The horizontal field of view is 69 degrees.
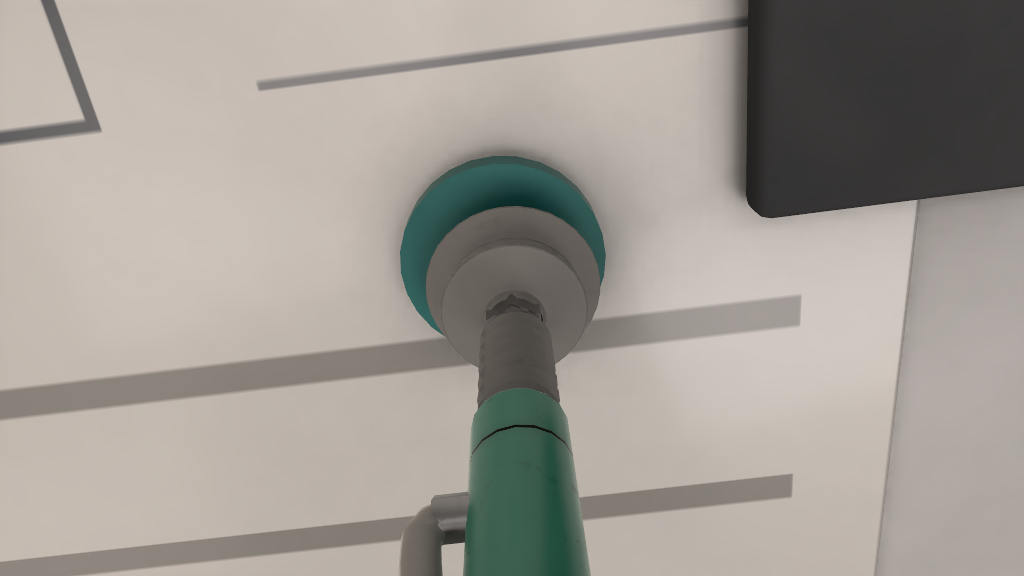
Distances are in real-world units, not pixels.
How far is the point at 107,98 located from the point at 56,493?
135 millimetres

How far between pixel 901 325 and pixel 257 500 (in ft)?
0.690

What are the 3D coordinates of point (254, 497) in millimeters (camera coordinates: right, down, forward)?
(-85, 69, 244)

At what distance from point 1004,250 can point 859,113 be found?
75 mm

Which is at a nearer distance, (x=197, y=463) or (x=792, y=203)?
(x=792, y=203)

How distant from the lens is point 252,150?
0.639 ft

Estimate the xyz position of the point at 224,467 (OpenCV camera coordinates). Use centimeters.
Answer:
(-9.3, 5.8, 23.8)

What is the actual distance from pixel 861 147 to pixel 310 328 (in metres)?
0.157

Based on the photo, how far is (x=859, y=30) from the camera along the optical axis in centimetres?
17.1

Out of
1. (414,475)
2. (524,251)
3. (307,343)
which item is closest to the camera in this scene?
(524,251)

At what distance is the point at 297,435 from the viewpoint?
0.767 ft

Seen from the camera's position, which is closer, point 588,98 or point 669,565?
point 588,98

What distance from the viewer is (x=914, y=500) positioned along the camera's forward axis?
254 mm

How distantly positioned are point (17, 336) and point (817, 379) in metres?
0.240

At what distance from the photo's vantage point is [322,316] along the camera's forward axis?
216 millimetres

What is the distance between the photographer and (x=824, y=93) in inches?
6.98

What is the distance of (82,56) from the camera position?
0.184 metres

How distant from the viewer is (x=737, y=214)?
0.673ft

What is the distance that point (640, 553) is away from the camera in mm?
258

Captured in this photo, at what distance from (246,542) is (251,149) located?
13.8 centimetres

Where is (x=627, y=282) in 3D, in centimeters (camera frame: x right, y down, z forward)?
(3.3, -0.2, 21.3)

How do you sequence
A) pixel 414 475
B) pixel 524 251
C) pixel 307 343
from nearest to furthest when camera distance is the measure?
pixel 524 251
pixel 307 343
pixel 414 475

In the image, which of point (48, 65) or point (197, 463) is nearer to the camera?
point (48, 65)
